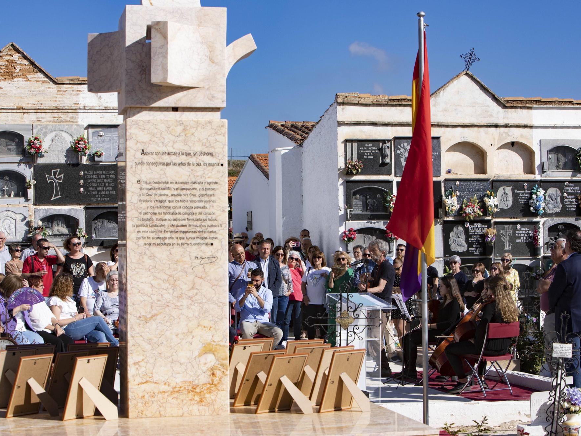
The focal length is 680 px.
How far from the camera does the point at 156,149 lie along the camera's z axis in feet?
15.6

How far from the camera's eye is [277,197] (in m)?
17.6

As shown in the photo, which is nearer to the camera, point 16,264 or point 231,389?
point 231,389

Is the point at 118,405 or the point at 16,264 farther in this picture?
the point at 16,264

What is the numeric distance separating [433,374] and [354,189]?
5687 mm

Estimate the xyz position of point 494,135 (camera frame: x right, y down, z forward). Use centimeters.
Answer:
(437, -177, 1455)

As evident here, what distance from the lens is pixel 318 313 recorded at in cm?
996

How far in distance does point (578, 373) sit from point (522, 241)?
26.9ft

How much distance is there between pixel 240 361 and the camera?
529cm

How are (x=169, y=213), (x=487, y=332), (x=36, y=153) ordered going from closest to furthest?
(x=169, y=213)
(x=487, y=332)
(x=36, y=153)

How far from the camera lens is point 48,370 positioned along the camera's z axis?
15.5 ft

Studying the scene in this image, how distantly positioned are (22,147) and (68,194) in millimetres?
1268

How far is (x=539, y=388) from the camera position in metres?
7.89

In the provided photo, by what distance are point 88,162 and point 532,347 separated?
880 cm

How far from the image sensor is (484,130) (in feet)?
47.6

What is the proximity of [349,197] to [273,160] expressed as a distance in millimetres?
4437

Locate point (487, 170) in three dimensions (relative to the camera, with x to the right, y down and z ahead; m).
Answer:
(4.19, -1.02, 14.43)

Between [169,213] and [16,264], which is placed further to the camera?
[16,264]

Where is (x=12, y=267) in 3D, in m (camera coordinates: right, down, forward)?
(-4.25, 0.75, 10.46)

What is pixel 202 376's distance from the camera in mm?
4728

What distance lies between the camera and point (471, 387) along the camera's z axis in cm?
807

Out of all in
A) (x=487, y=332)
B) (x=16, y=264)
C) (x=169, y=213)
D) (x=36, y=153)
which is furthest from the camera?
(x=36, y=153)

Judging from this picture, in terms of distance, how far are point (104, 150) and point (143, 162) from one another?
29.4 feet
